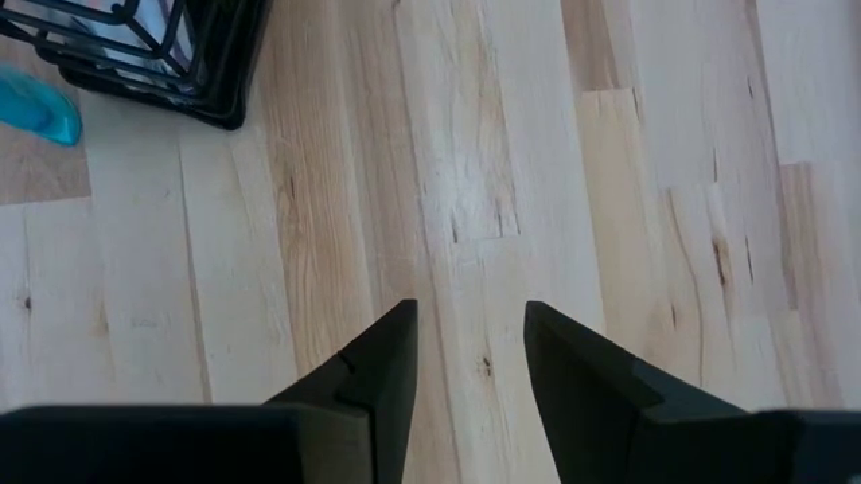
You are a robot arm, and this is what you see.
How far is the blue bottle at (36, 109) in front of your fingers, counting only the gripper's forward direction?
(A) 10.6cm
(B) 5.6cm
(A) 10.6cm

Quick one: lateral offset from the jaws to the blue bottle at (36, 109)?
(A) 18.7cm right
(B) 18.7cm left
(B) 18.7cm left

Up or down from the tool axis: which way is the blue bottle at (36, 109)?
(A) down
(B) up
(B) up

